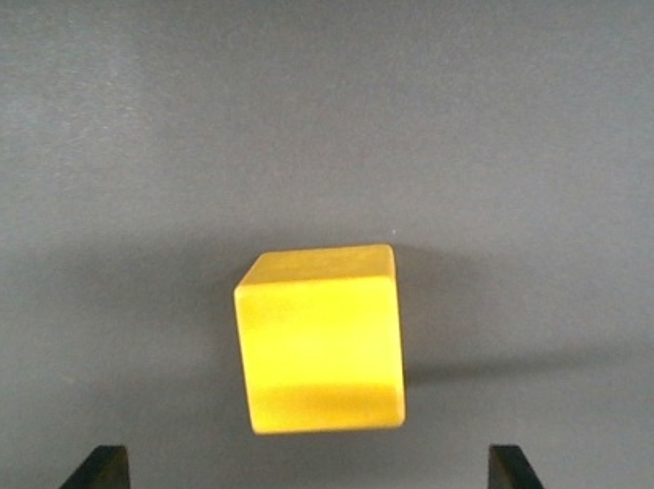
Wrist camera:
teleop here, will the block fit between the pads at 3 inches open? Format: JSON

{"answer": true}

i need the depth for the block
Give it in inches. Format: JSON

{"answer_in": 7.3}

